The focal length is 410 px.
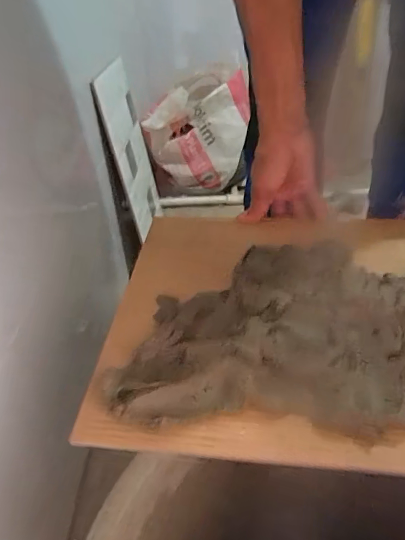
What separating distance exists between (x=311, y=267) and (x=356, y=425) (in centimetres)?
15.9

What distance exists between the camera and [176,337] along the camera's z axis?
350 millimetres

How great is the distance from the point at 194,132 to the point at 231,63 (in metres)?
0.25

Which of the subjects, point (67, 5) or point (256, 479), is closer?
point (256, 479)

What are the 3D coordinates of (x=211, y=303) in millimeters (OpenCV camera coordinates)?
(9, 33, 396)

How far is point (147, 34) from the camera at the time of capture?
1.28 metres

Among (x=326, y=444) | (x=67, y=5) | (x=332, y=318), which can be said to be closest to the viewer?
(x=326, y=444)

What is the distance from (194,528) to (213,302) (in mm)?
287

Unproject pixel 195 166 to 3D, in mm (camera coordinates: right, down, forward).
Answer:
(-25, -346, 1360)

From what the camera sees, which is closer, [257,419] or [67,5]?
[257,419]

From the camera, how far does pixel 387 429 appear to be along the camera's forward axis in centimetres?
29.0

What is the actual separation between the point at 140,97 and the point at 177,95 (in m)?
0.12

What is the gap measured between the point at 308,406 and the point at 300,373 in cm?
2.9

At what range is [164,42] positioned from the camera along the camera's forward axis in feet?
4.21

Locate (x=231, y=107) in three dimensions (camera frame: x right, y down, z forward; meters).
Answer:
(0.086, -0.491, 1.226)

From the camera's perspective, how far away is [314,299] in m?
0.38

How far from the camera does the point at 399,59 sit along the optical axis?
1.461 ft

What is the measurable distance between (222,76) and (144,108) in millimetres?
278

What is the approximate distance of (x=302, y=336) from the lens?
355 mm

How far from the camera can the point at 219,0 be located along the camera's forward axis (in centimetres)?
126.5

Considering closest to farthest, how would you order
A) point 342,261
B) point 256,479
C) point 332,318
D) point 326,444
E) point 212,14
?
point 326,444 < point 332,318 < point 342,261 < point 256,479 < point 212,14

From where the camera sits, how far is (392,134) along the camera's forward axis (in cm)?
47.9

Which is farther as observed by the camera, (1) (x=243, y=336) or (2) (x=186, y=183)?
(2) (x=186, y=183)
